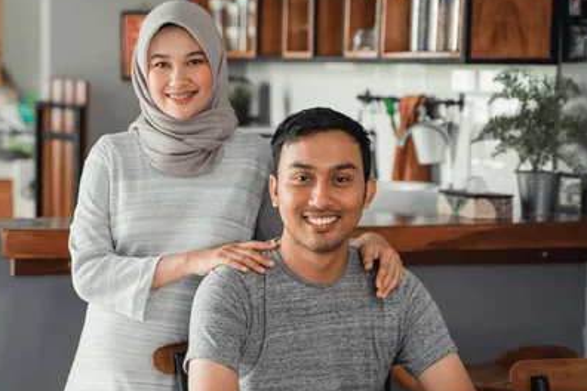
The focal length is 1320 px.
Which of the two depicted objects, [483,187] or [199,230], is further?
[483,187]

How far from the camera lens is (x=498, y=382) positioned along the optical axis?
11.4 ft

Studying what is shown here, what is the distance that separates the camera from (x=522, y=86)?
4436 mm

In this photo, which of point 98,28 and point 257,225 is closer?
point 257,225

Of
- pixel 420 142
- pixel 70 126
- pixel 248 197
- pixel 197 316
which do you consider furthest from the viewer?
pixel 70 126

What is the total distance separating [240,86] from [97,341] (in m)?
4.54

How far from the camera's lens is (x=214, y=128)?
266 cm

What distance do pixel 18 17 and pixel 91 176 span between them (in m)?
7.33

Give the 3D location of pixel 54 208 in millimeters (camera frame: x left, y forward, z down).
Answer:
(1315, 7184, 69)

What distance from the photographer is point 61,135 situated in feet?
23.3

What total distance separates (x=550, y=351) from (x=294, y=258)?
154cm

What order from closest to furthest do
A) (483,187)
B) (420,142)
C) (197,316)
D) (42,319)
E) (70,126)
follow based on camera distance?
1. (197,316)
2. (42,319)
3. (483,187)
4. (420,142)
5. (70,126)

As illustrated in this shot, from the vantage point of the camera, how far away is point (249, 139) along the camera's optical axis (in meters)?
2.76

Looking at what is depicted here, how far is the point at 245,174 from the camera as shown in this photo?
8.91 feet

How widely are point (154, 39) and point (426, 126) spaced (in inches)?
106

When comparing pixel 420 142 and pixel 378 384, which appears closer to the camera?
pixel 378 384

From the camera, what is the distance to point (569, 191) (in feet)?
14.4

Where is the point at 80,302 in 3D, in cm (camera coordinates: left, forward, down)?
(59, 363, 30)

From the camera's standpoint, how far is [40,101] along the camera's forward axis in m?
7.28

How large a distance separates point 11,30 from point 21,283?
6.40m

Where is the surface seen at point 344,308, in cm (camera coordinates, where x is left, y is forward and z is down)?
(-9, 234, 20)

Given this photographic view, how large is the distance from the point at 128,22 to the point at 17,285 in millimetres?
3899

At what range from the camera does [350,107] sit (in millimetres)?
6129
